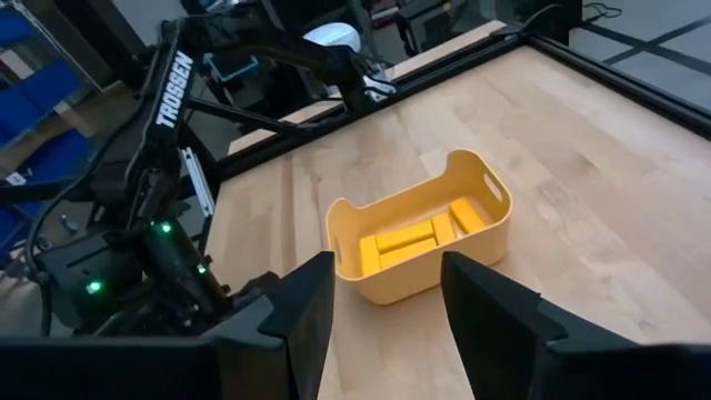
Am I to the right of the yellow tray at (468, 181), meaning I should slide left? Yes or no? No
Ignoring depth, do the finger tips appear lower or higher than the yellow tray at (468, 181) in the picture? Lower
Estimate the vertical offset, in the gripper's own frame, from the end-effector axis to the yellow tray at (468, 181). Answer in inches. Down: 3 in
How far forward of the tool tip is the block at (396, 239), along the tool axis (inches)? 13 in
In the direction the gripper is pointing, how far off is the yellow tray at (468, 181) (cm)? 34 cm
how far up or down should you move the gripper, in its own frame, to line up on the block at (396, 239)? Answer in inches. Down: 6 in
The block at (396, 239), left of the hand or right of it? Right
